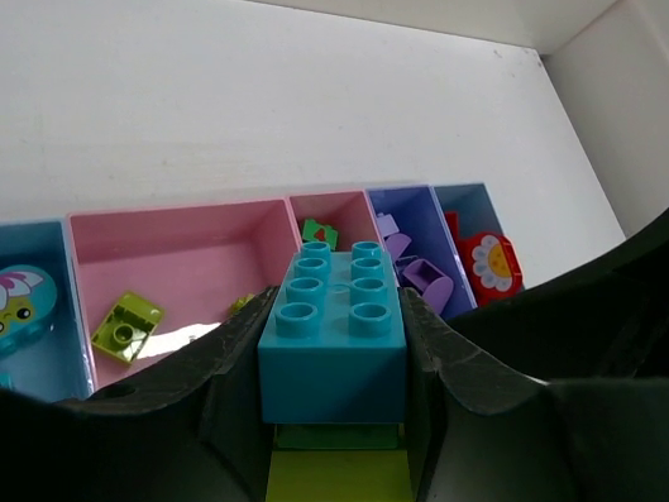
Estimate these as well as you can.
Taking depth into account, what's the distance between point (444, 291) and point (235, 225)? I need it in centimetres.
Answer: Around 18.7 cm
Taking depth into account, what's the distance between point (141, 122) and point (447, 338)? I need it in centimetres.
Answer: Around 40.2 cm
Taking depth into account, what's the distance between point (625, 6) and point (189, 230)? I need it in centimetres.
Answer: Around 74.5 cm
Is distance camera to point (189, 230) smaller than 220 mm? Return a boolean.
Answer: False
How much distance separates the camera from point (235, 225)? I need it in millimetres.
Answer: Around 396 mm
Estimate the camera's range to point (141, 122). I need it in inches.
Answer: Around 16.9 in
